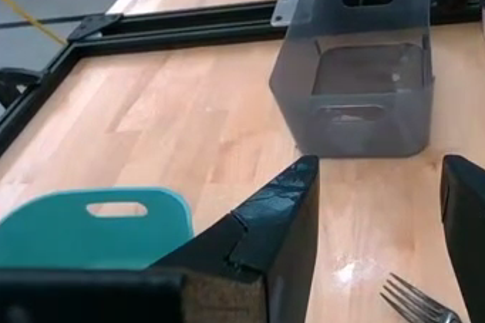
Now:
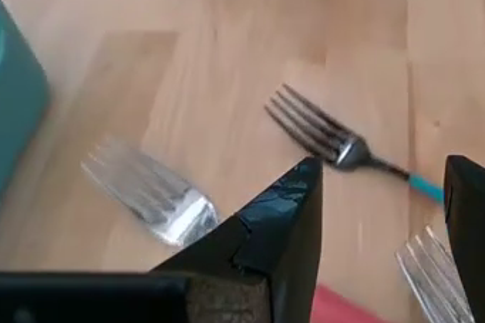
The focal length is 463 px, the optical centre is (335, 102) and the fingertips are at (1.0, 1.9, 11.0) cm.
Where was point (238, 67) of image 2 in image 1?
[349, 257]
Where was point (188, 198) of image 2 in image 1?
out of view
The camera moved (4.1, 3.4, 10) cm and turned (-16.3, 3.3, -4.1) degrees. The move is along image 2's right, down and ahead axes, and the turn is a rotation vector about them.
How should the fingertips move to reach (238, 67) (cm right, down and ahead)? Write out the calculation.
In image 1: (349, 257)
Lens distortion: small
Without the rotation = (349, 257) rotated by (16.3, -3.3, 4.1) degrees = (316, 120)
Parallax in x = 316 − 238 = 78 px
Pixels from centre = 316 − 335 = -19 px
Depth = (focal length × move right − pixels from centre × move ahead) ÷ parallax = (463 × 4.1 − (-19) × 10) ÷ 78 = (1898.3 − (-190)) ÷ 78 = 2088.3 ÷ 78 = 26.8 cm
Right of the camera = (x − centre x) × depth ÷ focal length = (238 − 335) × 26.8 ÷ 463 = -5.6 cm
Down from the camera = (y − centre y) × depth ÷ focal length = (67 − 102) × 26.8 ÷ 463 = -2.0 cm
From the fingertips = (right, down, depth) − fingertips = (-5.6, -2.0, 26.8) − (1.0, 1.9, 11.0) = (-6.6, -3.9, 15.8) cm
Between the fingers? no
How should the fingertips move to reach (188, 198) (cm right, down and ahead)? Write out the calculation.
In image 1: out of view, so can't triangulate
Depth by eye ≈ 22.7 cm
Right of the camera = (x − centre x) × depth ÷ focal length = (188 − 335) × 22.7 ÷ 463 = -7.2 cm
Down from the camera = (y − centre y) × depth ÷ focal length = (198 − 102) × 22.7 ÷ 463 = 4.7 cm
From the fingertips = (right, down, depth) − fingertips = (-7.2, 4.7, 22.7) − (1.0, 1.9, 11.0) = (-8.2, 2.8, 11.7) cm
Between the fingers? no
